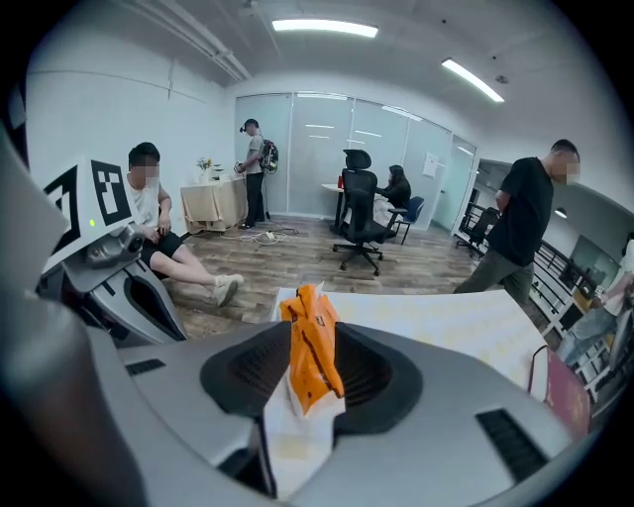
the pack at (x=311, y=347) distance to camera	0.5 feet.
